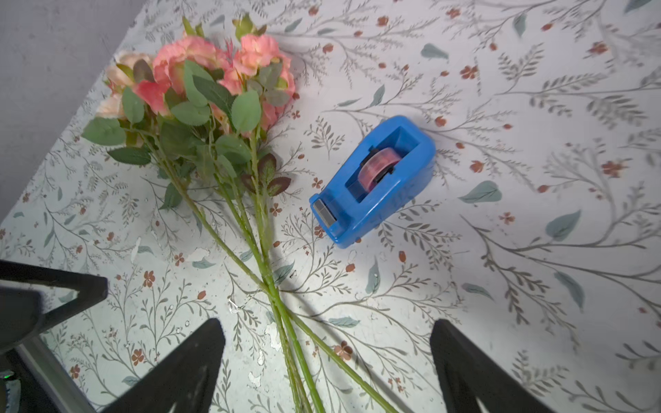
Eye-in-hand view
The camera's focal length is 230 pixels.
Would shifting the bouquet to the right, in the camera's view, reduce its clearance from the tape roll?
yes
Turn this picture upside down. Is the bouquet then on the right or left of the tape roll?
right
